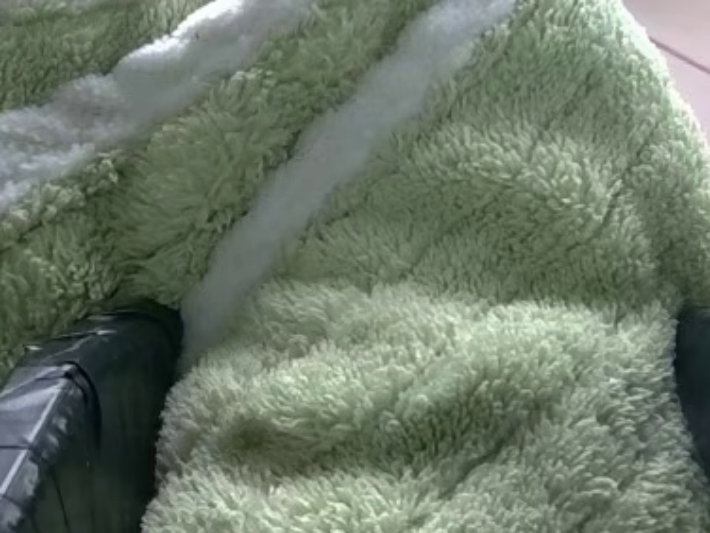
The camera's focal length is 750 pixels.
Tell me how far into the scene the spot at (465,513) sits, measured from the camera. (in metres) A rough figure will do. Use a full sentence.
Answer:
The z-distance from the camera to the spot at (465,513) is 0.08 metres.
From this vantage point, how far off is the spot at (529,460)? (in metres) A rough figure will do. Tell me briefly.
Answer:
The spot at (529,460) sits 0.08 metres from the camera.
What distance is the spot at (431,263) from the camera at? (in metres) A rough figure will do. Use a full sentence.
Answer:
The distance from the camera to the spot at (431,263) is 0.09 metres.
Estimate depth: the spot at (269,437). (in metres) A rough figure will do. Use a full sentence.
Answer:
The distance between the camera and the spot at (269,437) comes out to 0.08 metres.
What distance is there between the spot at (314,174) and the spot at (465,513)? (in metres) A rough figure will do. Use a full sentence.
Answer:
Measured in 3D, the distance from the spot at (314,174) to the spot at (465,513) is 0.04 metres.
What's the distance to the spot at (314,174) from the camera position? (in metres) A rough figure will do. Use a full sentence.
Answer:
The camera is separated from the spot at (314,174) by 0.09 metres.
